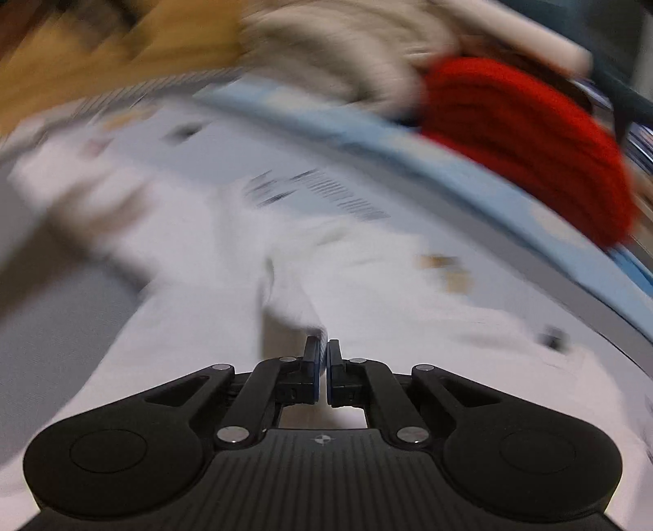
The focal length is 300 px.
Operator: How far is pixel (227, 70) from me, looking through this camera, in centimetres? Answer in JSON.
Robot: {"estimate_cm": 74.0}
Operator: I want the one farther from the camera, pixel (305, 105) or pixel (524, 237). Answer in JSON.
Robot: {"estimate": "pixel (305, 105)"}
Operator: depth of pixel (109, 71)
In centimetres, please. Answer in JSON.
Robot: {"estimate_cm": 49.6}
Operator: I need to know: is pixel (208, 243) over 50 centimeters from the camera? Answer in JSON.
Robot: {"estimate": false}
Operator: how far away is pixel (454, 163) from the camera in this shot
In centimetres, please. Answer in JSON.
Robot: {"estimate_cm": 45.2}
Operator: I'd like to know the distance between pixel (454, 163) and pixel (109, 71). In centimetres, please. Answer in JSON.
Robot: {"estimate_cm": 81.4}
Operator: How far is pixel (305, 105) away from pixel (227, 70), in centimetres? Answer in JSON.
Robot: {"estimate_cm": 44.4}
